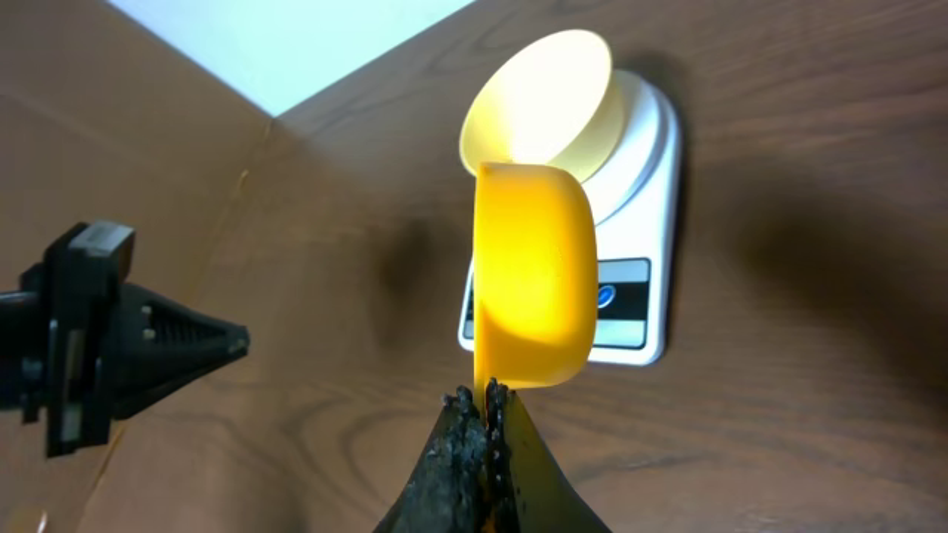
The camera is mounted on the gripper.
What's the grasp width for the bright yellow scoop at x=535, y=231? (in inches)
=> 1.2 in
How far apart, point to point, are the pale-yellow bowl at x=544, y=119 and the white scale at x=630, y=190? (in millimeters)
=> 98 mm
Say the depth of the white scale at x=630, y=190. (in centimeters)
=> 30.1 cm
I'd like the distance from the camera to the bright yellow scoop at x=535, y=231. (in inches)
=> 4.4 in
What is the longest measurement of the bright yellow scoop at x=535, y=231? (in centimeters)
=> 5.5 cm
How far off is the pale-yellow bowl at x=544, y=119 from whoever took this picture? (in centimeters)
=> 36.2 cm
